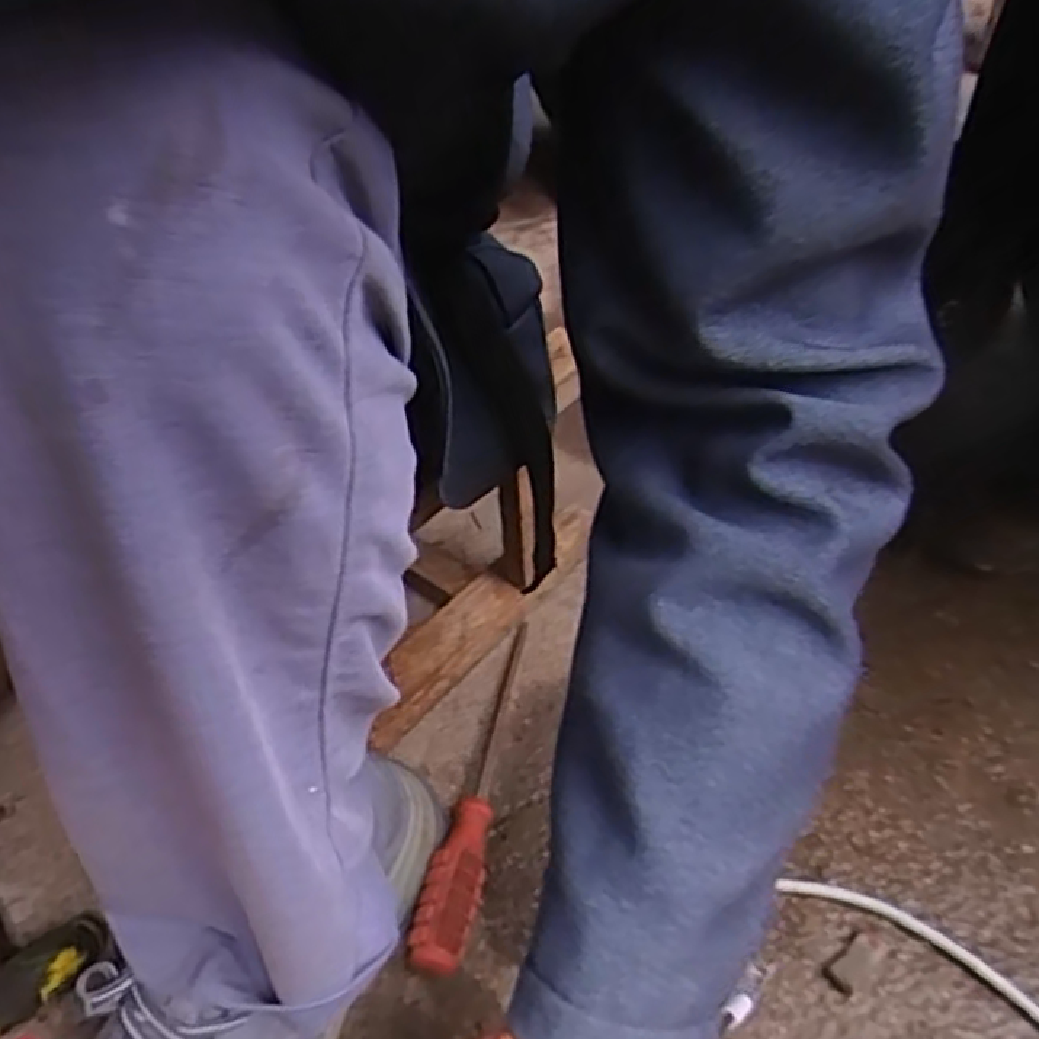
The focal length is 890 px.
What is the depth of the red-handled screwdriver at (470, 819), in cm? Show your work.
Edges: (526, 623), (413, 969)
Physical span parallel to the image plane ≈ 22.1 cm
Span in pixels = √((526 − 413)² + (969 − 623)²) = 364 px
Depth = focal length × physical span ÷ span in pixels = 890 × 22.1 ÷ 364 = 54.0 cm
